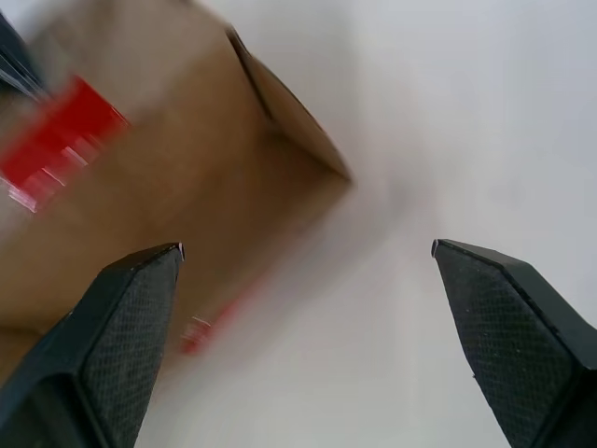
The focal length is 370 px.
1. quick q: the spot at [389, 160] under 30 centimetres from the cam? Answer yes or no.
yes
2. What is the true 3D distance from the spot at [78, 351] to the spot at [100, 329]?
Straight line: 0.4 centimetres.
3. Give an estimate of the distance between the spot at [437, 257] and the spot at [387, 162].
Roughly 6.0 centimetres in a straight line.
